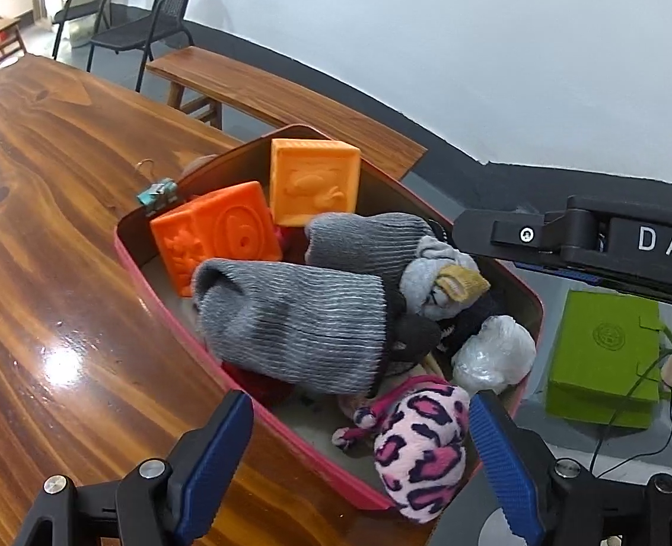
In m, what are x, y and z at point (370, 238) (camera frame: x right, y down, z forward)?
(0.021, -0.021, 0.226)

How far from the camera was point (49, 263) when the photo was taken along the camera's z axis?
0.23 meters

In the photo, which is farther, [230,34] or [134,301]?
[230,34]

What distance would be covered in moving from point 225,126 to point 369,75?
68.5 centimetres

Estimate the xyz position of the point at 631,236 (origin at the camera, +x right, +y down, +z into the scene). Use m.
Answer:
(0.075, -0.011, 0.072)

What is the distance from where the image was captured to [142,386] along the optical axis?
20.4 centimetres

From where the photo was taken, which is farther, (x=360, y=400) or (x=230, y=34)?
(x=230, y=34)

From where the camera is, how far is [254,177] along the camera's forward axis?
0.28m

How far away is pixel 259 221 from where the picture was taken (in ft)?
0.70

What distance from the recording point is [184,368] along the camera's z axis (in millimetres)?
217

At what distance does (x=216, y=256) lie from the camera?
0.20 m

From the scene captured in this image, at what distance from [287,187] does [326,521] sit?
211 millimetres

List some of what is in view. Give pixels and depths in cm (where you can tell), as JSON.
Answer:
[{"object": "wooden table", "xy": [28, 237]}, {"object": "white plastic wad", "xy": [494, 354], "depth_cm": 19.0}, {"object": "blurred grey-and-yellow sock", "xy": [443, 276], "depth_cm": 19.0}, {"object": "red-rimmed container", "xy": [189, 332]}, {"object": "pink leopard-print sock", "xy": [423, 451], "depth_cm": 13.1}, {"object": "binder clip", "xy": [156, 195], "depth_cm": 21.1}]

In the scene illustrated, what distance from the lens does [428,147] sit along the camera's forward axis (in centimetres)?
148.8

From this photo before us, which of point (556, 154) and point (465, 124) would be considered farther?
point (465, 124)

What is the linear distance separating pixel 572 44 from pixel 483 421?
1.37 m

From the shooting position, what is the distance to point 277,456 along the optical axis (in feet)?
0.65

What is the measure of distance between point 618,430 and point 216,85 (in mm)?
1407
